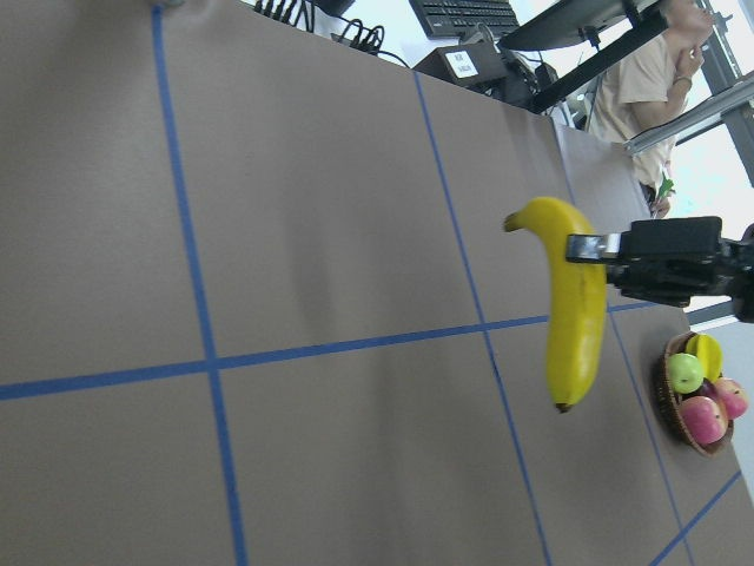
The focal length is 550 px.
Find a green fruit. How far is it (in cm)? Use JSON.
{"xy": [685, 366], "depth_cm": 94.2}
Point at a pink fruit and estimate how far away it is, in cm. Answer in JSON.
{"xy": [705, 421], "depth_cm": 92.3}
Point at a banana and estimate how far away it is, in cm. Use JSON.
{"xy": [577, 283], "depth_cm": 50.2}
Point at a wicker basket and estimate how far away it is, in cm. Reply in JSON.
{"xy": [668, 400], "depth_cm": 92.9}
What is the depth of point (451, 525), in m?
0.560
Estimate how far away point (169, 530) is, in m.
0.390
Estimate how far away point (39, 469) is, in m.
0.352
